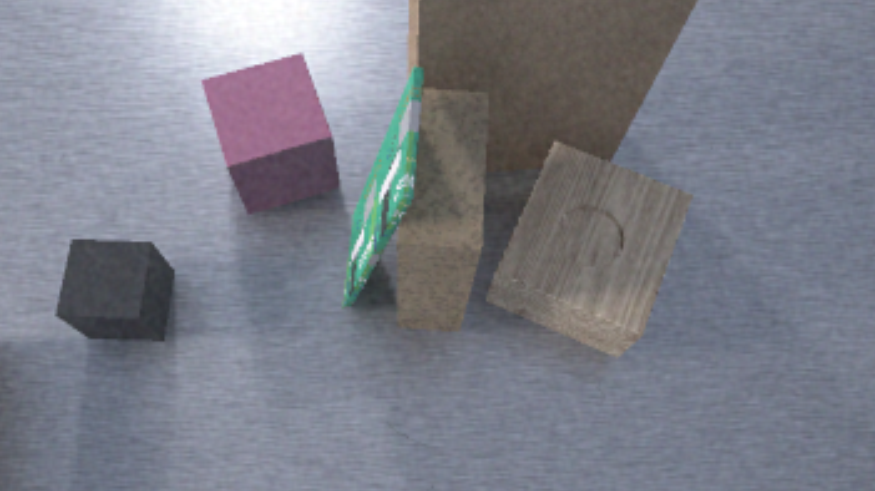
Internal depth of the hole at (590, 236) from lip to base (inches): 0.2 in
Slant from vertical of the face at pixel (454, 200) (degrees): 90°
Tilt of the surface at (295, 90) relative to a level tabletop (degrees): 0°
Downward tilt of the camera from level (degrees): 66°
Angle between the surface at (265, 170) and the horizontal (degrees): 89°
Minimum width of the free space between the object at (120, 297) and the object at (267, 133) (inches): 2.0 in
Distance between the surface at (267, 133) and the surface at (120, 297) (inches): 4.3 in
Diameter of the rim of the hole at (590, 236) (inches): 1.3 in
